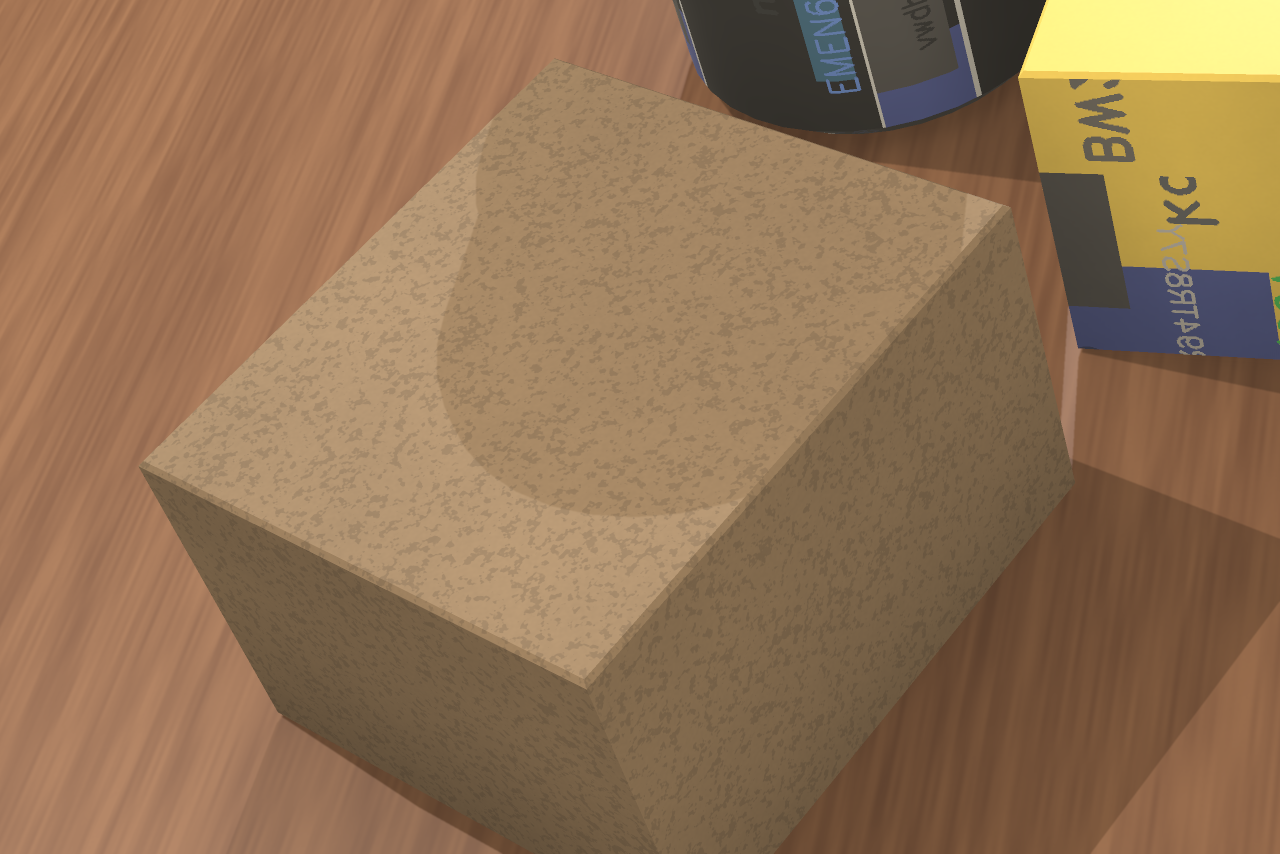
distance camera the box near (627, 470)
Report lengths in centimetres. No need to be exact. Digits only. 41
distance camera the spot at pixel (1111, 518)
Report lengths in centimetres. No need to be exact. Digits only. 46
distance camera the spot at pixel (756, 809)
Report lengths in centimetres. No need to be exact. Digits only. 42
distance camera the spot at pixel (1194, 179)
Report lengths in centimetres. No need to be exact. Digits only. 45
distance camera the spot at pixel (599, 639)
Report lengths in centimetres. No need to be exact. Digits only. 39
distance camera the spot at pixel (945, 797)
Report lengths in centimetres. No need to be exact. Digits only. 43
Distance from camera to the spot at pixel (390, 203): does it exceed 30 centimetres? Yes.
Less than 20 centimetres from the camera: is that where the spot at pixel (659, 141) is? No.
